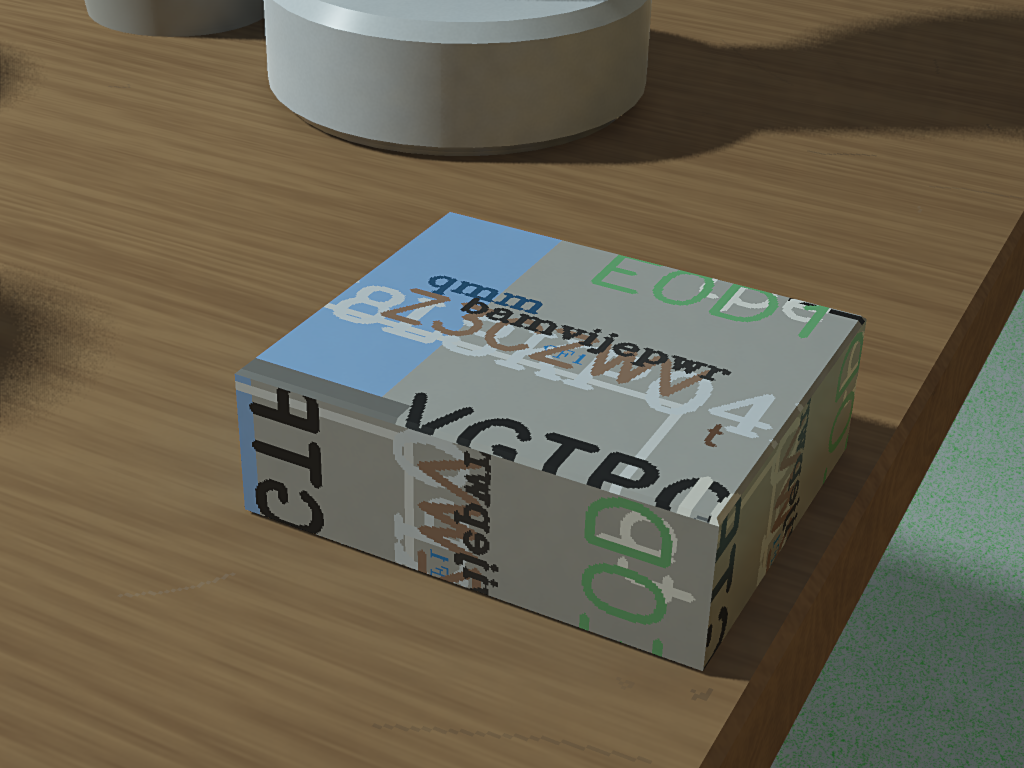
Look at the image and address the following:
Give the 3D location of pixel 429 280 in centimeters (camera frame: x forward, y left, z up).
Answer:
(29.2, 1.5, 1.9)

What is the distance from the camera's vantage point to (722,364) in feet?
0.88

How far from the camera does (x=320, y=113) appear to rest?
0.41 meters

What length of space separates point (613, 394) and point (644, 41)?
0.19 metres

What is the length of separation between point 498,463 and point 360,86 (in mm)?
182

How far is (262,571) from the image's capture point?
0.27 meters

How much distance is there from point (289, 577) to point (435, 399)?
3.8 cm

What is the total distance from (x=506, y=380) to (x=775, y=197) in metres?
0.15

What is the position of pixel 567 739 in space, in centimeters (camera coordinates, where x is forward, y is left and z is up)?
(23.4, -0.8, -5.1)

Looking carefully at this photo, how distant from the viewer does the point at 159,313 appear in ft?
1.11

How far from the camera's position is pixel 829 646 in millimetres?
291

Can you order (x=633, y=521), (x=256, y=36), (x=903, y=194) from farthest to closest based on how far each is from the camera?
(x=256, y=36) > (x=903, y=194) > (x=633, y=521)

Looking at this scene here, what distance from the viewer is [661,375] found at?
0.872 ft

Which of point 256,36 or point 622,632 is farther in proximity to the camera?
point 256,36

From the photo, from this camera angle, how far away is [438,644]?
0.824ft

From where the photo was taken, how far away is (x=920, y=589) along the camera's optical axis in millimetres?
1256

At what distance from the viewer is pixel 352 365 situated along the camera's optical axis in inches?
10.48

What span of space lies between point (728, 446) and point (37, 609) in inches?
4.38

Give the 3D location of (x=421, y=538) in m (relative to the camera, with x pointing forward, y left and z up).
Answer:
(0.262, 0.015, -0.025)

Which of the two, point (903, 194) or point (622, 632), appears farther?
point (903, 194)

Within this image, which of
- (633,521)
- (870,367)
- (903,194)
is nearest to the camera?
(633,521)

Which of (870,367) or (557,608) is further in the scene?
(870,367)

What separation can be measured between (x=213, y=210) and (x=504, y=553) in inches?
6.26
